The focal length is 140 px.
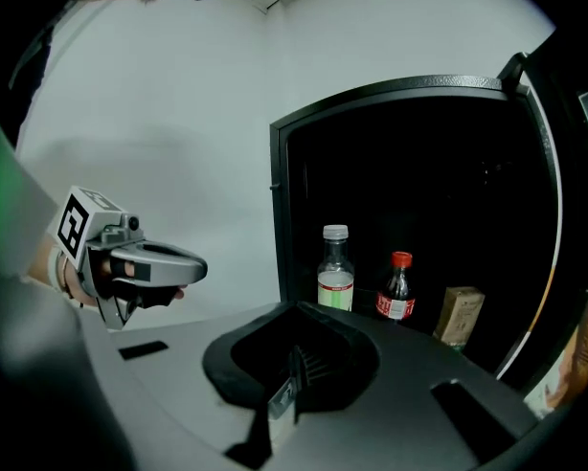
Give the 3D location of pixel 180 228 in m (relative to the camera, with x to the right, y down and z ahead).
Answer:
(-0.350, -0.022, 0.383)

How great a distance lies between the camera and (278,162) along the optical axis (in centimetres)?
20.2

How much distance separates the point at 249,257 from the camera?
1.953ft

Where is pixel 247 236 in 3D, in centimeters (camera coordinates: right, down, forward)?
(-19.2, 0.6, 58.4)

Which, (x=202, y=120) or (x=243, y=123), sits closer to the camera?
(x=202, y=120)

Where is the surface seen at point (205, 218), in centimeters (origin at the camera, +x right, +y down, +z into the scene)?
(-30.0, -5.6, 44.6)

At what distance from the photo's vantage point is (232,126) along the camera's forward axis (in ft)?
1.560

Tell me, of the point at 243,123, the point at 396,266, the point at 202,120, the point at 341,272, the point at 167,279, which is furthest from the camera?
the point at 243,123

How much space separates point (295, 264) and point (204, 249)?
380mm

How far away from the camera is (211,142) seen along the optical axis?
42.4cm

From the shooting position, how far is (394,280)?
0.180 m

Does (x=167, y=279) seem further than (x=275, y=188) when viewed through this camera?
No

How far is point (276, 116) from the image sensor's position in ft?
1.777

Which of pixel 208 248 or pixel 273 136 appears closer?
pixel 273 136

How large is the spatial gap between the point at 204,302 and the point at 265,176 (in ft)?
1.838

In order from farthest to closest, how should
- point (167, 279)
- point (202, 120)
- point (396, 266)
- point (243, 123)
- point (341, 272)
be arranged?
point (243, 123) > point (202, 120) > point (341, 272) > point (396, 266) > point (167, 279)

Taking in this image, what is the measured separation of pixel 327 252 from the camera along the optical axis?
23.7 centimetres

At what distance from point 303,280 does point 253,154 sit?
576 mm

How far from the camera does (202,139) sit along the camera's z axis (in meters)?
0.398

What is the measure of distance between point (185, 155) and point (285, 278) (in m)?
0.487

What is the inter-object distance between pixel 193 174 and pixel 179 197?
0.090 metres

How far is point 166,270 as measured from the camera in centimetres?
11.3

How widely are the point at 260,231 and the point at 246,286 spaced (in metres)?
0.250
